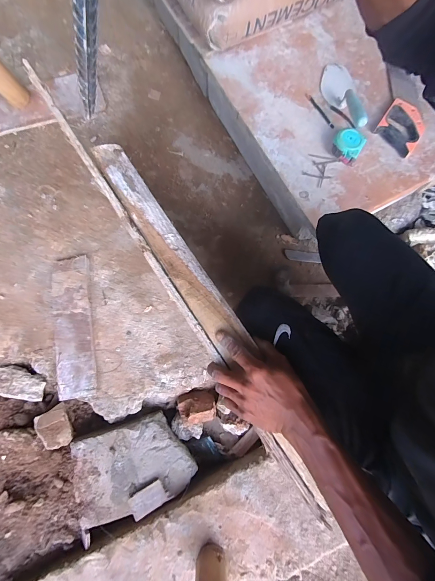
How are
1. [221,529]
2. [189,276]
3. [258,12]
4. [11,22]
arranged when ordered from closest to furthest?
[189,276]
[221,529]
[258,12]
[11,22]

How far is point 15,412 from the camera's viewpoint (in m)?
0.738

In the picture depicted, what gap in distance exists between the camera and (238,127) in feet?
2.622

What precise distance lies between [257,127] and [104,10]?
737 millimetres

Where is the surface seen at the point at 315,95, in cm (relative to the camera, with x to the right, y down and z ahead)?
(27.7, -55.1, 77.5)

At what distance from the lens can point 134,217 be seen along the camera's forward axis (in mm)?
452

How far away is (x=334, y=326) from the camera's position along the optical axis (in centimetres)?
80.3

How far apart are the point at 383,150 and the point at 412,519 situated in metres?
0.804

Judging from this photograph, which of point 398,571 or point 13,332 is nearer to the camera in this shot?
point 398,571

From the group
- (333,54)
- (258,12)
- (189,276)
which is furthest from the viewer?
(333,54)

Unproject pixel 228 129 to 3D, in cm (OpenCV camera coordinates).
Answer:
(3.4, -51.6, 87.5)

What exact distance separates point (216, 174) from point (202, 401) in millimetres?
686

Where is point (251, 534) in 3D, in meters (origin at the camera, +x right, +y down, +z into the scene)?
(0.077, 0.562, 0.628)

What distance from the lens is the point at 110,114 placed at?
89.8 cm

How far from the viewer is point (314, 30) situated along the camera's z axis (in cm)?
84.3

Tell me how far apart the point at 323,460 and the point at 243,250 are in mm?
583

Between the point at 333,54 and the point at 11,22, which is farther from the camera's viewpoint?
the point at 11,22

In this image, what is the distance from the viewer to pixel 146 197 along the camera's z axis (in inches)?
18.68

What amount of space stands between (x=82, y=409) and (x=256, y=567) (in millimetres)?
570

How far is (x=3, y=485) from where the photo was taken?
27.08 inches

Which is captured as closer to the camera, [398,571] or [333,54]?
[398,571]

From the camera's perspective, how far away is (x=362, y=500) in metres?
0.309

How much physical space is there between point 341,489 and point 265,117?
827 millimetres
